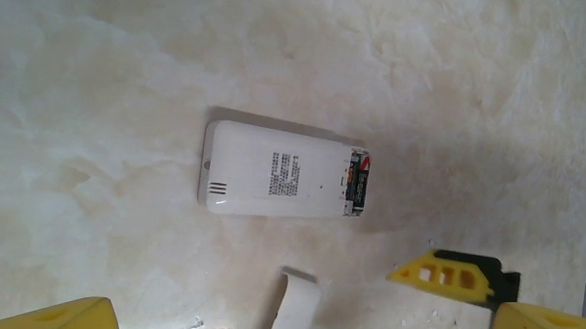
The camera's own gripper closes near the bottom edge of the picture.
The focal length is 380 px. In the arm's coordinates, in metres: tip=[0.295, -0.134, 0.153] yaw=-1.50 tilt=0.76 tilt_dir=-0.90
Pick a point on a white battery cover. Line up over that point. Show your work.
White battery cover: at (289, 312)
Going straight down, the gripper lands at: (145, 232)
Offset right in the image ≈ 0.092 m
Offset up in the image ≈ -0.065 m
Image right, in the arm's axes = (cos(yaw), sin(yaw)) = (cos(-1.50), sin(-1.50)) = (0.071, -0.997)
Image up, in the arm's axes = (-sin(yaw), cos(yaw)) = (0.997, 0.071)
Move = offset right · image right + offset up · image up = 0.092 · (0.071, -0.997) + (-0.065) · (0.997, 0.071) = (-0.058, -0.096) m
Goal = tip + move = (0.295, -0.134) + (-0.058, -0.096) = (0.237, -0.230) m
Distance to move = √((-0.058)² + (-0.096)²) = 0.112 m
Lined up already (within 0.02 m)? 0.112 ≥ 0.02, so no
